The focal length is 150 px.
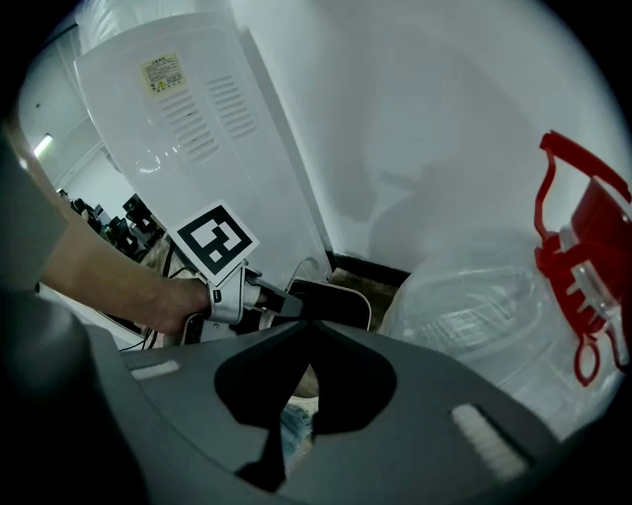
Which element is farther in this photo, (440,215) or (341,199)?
(341,199)

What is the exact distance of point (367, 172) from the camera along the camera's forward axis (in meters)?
0.259

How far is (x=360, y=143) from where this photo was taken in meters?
0.224

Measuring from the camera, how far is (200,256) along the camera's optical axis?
4.15 inches

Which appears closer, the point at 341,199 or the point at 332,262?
the point at 341,199

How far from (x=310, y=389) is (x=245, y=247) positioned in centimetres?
47.8

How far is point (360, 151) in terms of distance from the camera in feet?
0.772

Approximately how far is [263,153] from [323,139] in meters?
0.119

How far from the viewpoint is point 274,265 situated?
13.99 inches

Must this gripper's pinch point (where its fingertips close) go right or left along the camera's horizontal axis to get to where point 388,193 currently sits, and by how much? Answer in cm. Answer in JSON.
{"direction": "right", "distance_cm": 15.0}

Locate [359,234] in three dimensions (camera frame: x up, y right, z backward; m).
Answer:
(0.044, 0.119, -0.400)

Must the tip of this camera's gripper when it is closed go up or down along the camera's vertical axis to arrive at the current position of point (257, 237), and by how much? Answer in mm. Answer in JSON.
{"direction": "up", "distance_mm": 80}

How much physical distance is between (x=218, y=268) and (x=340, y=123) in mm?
285

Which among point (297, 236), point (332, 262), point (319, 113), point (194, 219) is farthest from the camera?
point (332, 262)

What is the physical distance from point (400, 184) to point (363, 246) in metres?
0.215

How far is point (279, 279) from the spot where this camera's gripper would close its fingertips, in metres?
0.293

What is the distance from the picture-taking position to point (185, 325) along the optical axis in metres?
0.104

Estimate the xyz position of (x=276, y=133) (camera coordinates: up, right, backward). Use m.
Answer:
(0.234, -0.079, -0.249)

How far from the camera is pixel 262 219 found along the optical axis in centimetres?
29.3

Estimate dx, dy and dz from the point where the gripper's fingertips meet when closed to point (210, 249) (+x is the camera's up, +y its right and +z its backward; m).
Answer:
(0.054, -0.084, -0.007)

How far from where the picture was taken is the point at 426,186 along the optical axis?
215 millimetres

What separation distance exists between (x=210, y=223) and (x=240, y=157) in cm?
17.3

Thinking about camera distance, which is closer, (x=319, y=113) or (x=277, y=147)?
(x=319, y=113)

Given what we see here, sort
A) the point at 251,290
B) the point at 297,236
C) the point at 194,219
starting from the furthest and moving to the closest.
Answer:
1. the point at 297,236
2. the point at 251,290
3. the point at 194,219

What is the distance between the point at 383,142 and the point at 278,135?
201mm

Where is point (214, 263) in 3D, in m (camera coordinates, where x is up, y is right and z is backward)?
(-0.012, -0.086, -0.112)

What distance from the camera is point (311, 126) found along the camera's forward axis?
0.241 m
